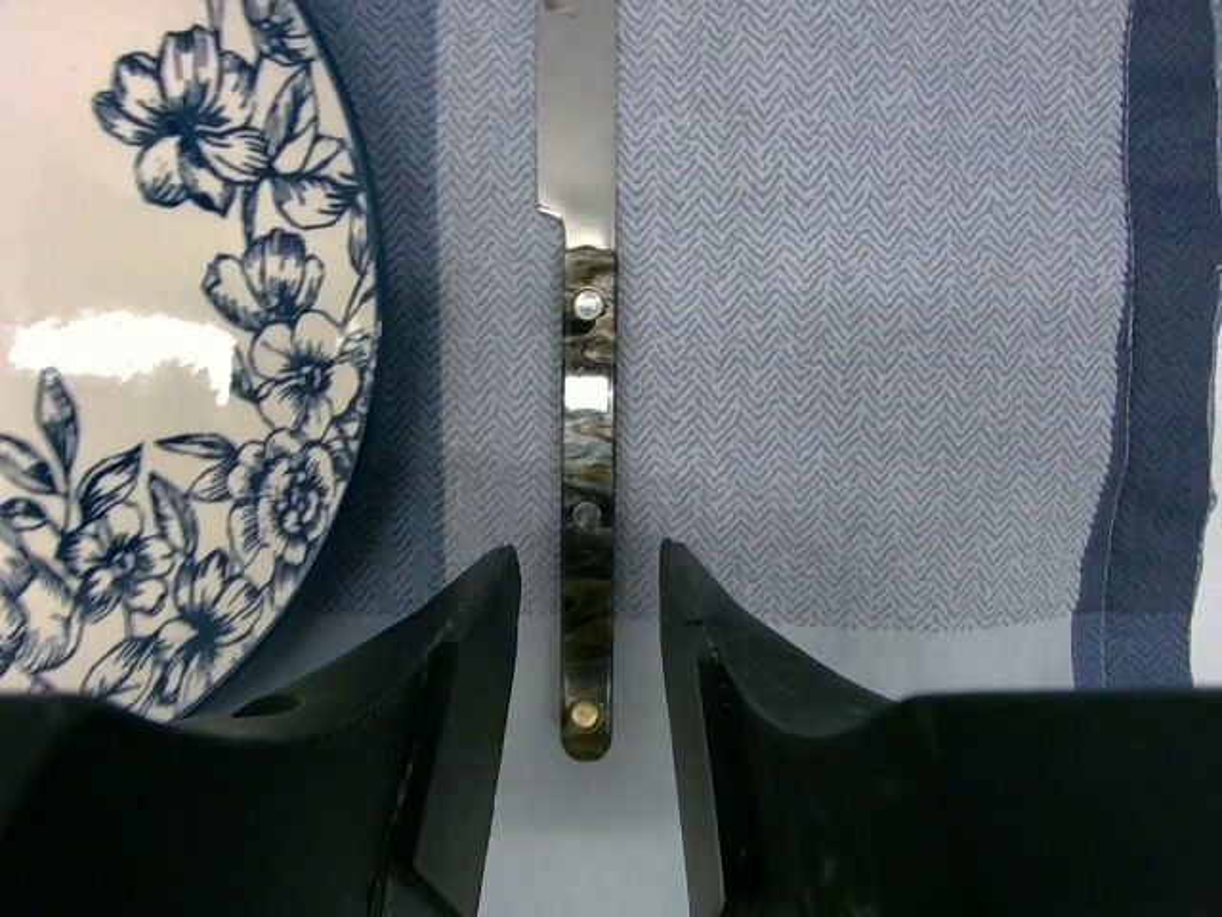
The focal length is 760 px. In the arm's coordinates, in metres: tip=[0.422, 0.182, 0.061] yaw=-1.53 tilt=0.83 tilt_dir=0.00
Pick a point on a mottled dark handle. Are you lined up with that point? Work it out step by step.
Mottled dark handle: pixel (587, 453)
Where the gripper would land, going straight down: (587, 545)
Error right in the picture ≈ 0.000 m
Error up in the picture ≈ 0.020 m
Picture right, in the arm's axes = (cos(yaw), sin(yaw)) = (cos(-1.53), sin(-1.53)) = (0.041, -0.999)
Picture up, in the arm's axes = (-sin(yaw), cos(yaw)) = (0.999, 0.041)
Move = error right * picture right + error up * picture up = 0.000 * (0.041, -0.999) + 0.020 * (0.999, 0.041) = (0.020, 0.001) m
Target = tip + move = (0.422, 0.182) + (0.020, 0.001) = (0.442, 0.183) m
Distance to move = sqrt(0.020^2 + 0.001^2) = 0.02002 m
Lined up (within 0.02 m)? 0.02002 >= 0.02, so no
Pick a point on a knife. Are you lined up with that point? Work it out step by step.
Knife: pixel (575, 27)
Where the gripper would land, going straight down: (587, 545)
Error right in the picture ≈ -0.001 m
Error up in the picture ≈ 0.111 m
Picture right, in the arm's axes = (cos(yaw), sin(yaw)) = (cos(-1.53), sin(-1.53)) = (0.041, -0.999)
Picture up, in the arm's axes = (-sin(yaw), cos(yaw)) = (0.999, 0.041)
Move = error right * picture right + error up * picture up = -0.001 * (0.041, -0.999) + 0.111 * (0.999, 0.041) = (0.111, 0.006) m
Target = tip + move = (0.422, 0.182) + (0.111, 0.006) = (0.533, 0.188) m
Distance to move = sqrt(0.111^2 + 0.006^2) = 0.111 m
Lined up (within 0.02 m)? 0.111 >= 0.02, so no
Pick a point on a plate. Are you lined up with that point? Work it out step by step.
Plate: pixel (188, 291)
Where the gripper would land, going straight down: (587, 545)
Error right in the picture ≈ -0.085 m
Error up in the picture ≈ 0.056 m
Picture right, in the arm's axes = (cos(yaw), sin(yaw)) = (cos(-1.53), sin(-1.53)) = (0.041, -0.999)
Picture up, in the arm's axes = (-sin(yaw), cos(yaw)) = (0.999, 0.041)
Move = error right * picture right + error up * picture up = -0.085 * (0.041, -0.999) + 0.056 * (0.999, 0.041) = (0.052, 0.087) m
Target = tip + move = (0.422, 0.182) + (0.052, 0.087) = (0.474, 0.269) m
Distance to move = sqrt(0.052^2 + 0.087^2) = 0.101 m
Lined up (within 0.02 m)? 0.101 >= 0.02, so no
